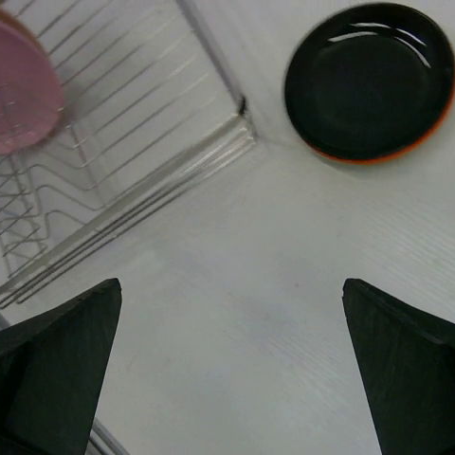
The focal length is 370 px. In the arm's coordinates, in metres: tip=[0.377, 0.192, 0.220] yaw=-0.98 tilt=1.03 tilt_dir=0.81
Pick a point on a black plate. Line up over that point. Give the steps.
Black plate: at (368, 76)
Going straight down, the gripper lands at: (315, 286)
Gap right in the picture ≈ 0.062 m
Gap up in the picture ≈ 0.195 m
Picture right, in the arm's axes = (cos(yaw), sin(yaw)) = (cos(-0.98), sin(-0.98)) = (0.557, -0.830)
Picture up, in the arm's axes = (-sin(yaw), cos(yaw)) = (0.830, 0.557)
Move = gap right × picture right + gap up × picture up = 0.062 × (0.557, -0.830) + 0.195 × (0.830, 0.557) = (0.196, 0.057) m
Goal = tip + move = (0.377, 0.192) + (0.196, 0.057) = (0.573, 0.249) m
Length of the move = √(0.196² + 0.057²) = 0.204 m
Lined up before the move (within 0.02 m)? 0.204 ≥ 0.02, so no
